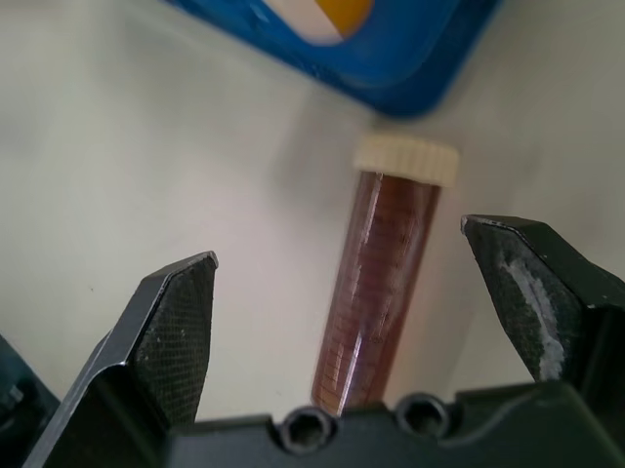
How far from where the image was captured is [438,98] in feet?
0.44

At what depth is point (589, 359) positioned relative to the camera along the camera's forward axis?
0.200 ft

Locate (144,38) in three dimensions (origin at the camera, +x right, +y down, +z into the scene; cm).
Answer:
(-8.5, -10.2, 19.8)

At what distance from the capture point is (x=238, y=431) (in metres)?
0.05

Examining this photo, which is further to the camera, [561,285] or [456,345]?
[456,345]

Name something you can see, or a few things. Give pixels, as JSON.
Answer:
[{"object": "brown tube", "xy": [381, 279]}]

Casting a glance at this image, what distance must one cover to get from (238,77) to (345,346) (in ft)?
0.42

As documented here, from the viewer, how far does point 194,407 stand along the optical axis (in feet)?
0.26

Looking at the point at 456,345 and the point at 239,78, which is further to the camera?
the point at 239,78

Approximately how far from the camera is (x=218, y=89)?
0.596ft

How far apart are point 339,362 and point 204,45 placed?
0.16 meters

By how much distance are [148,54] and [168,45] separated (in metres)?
0.01

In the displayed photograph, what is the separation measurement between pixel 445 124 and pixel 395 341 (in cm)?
7.9

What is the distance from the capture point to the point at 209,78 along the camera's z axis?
184 millimetres

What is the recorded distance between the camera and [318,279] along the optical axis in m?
0.16

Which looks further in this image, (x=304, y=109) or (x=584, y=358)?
(x=304, y=109)

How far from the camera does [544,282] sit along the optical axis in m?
0.07

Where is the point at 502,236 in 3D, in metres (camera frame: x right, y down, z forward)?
(0.042, 0.000, 0.082)
